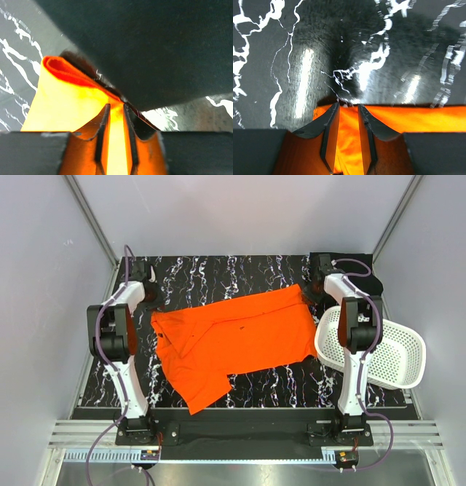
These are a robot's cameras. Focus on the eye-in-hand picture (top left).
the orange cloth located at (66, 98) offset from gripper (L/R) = Left by 5.8cm
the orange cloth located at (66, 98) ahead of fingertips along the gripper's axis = 1.6cm
